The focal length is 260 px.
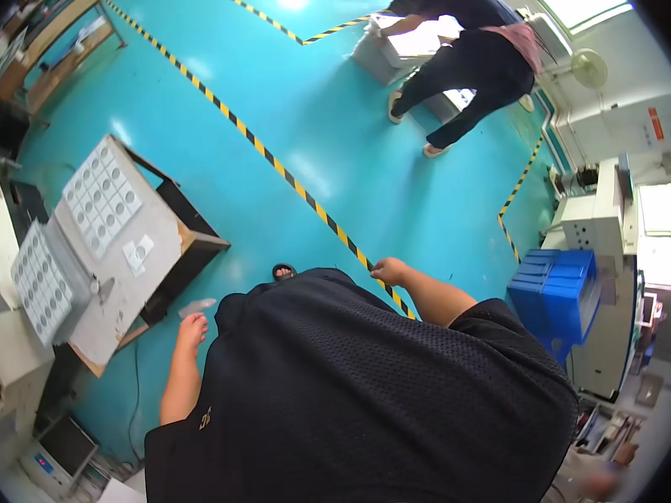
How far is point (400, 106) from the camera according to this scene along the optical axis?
132.9 cm

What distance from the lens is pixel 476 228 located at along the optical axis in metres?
1.603

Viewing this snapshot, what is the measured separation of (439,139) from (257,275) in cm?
129.7

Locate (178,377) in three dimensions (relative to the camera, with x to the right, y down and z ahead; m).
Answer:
(-0.289, 0.234, 0.374)

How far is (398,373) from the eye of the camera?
195 mm

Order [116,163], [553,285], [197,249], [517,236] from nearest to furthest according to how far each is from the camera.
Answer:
[116,163] < [197,249] < [553,285] < [517,236]

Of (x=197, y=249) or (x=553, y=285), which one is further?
(x=553, y=285)

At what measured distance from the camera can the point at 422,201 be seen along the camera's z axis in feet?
4.856

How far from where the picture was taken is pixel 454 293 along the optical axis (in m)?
0.404

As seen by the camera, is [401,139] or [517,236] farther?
[517,236]

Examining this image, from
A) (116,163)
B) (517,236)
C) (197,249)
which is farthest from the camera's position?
(517,236)

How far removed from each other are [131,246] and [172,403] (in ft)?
1.407

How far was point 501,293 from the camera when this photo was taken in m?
1.651

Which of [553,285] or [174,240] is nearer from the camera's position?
[174,240]

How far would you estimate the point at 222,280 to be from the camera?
1243 millimetres

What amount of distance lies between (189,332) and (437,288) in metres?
0.520

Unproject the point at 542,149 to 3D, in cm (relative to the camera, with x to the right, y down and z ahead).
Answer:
(219.1, -107.3, 191.7)

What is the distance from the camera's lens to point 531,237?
176.9 centimetres

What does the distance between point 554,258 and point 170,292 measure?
2489 millimetres

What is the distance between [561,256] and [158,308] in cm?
255.6

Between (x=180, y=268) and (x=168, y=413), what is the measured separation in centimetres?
83.8

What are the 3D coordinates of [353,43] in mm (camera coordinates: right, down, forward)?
(148, -1491, 1414)

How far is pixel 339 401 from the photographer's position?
0.186 metres
